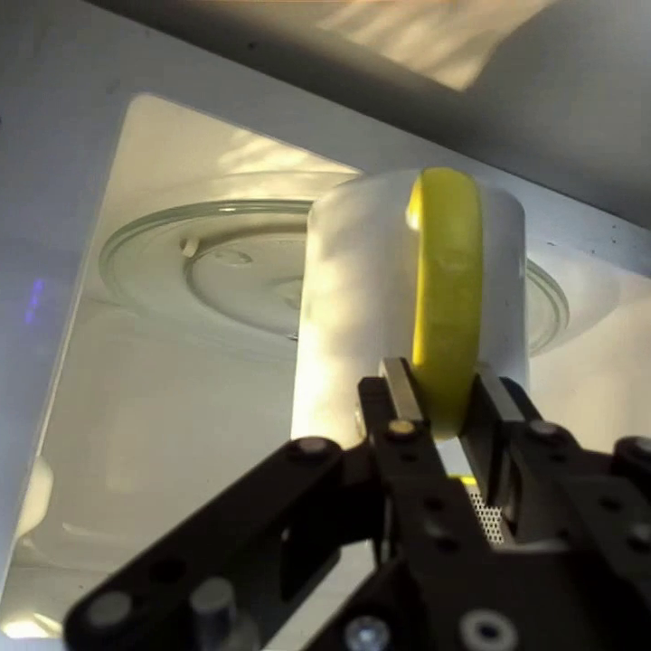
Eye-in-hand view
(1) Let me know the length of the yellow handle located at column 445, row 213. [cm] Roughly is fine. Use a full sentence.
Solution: End to end, the yellow handle located at column 445, row 213 spans about 7 centimeters.
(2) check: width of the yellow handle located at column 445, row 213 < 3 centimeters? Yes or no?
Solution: Yes.
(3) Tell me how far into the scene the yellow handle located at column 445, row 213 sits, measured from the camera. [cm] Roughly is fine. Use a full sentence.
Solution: Along the camera's viewing axis, the yellow handle located at column 445, row 213 is 16 centimeters out.
